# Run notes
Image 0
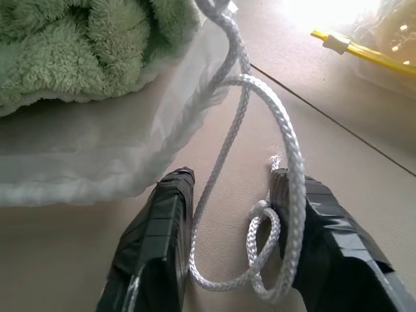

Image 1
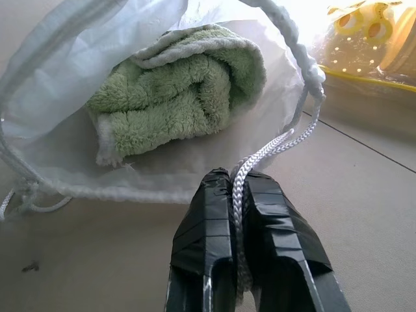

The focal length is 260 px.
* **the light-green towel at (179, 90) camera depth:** 15 centimetres
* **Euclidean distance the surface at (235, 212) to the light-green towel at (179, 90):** 10 centimetres
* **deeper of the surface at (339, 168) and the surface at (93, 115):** the surface at (339, 168)
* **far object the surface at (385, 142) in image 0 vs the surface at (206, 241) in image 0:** the surface at (385, 142) in image 0
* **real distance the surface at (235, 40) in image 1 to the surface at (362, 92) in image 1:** 16 centimetres
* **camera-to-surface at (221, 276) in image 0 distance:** 9 centimetres
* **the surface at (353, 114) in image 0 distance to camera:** 14 centimetres
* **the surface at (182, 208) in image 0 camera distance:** 7 centimetres
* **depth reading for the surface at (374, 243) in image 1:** 14 centimetres
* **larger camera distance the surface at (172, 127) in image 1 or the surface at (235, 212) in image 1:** the surface at (172, 127) in image 1
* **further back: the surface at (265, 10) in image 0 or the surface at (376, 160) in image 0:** the surface at (265, 10) in image 0
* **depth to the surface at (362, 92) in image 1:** 23 centimetres
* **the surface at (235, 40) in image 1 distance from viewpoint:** 14 centimetres
